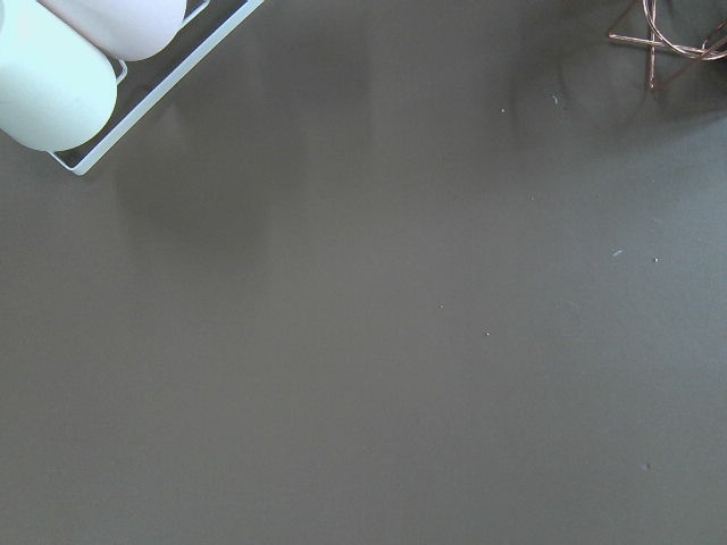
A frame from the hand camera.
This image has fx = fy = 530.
Question: Compare the depth of point x=367, y=494 and point x=702, y=33; which is closer to the camera?
Answer: point x=367, y=494

Question: How far away from the viewer does point x=245, y=66 sit (meters)?
Answer: 0.423

Question: How far does point x=487, y=480 lie from the point of view of this shot (meters)?
Answer: 0.400

